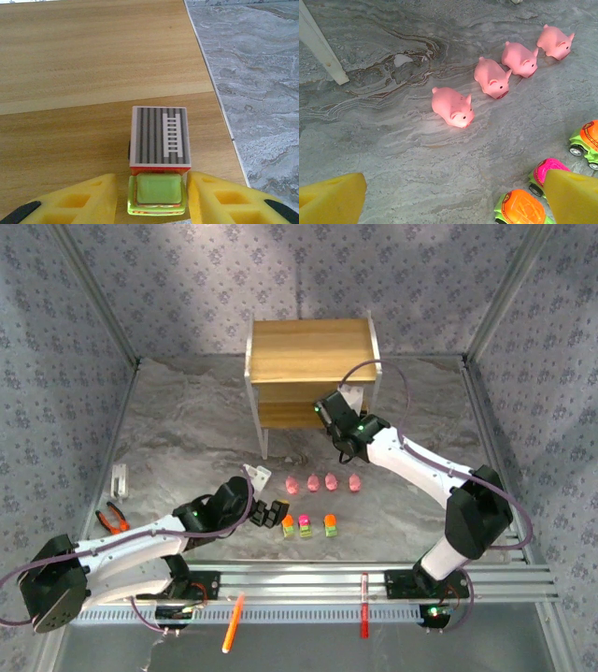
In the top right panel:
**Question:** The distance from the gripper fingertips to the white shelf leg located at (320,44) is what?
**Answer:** 0.154 m

